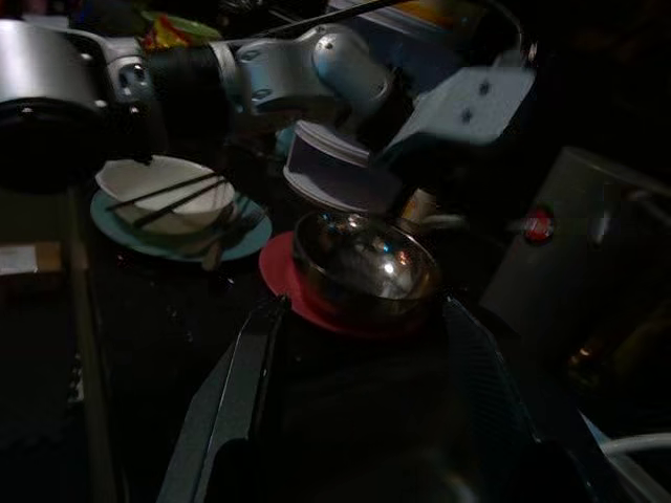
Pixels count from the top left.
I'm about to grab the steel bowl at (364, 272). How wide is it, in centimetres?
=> Roughly 16.4cm.
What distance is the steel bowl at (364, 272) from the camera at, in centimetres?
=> Depth: 50.2cm.
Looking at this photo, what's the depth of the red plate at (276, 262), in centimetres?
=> About 52.5cm.
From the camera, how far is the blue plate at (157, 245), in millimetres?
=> 486mm from the camera.
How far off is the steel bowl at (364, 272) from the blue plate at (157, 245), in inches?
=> Looks like 9.5in.
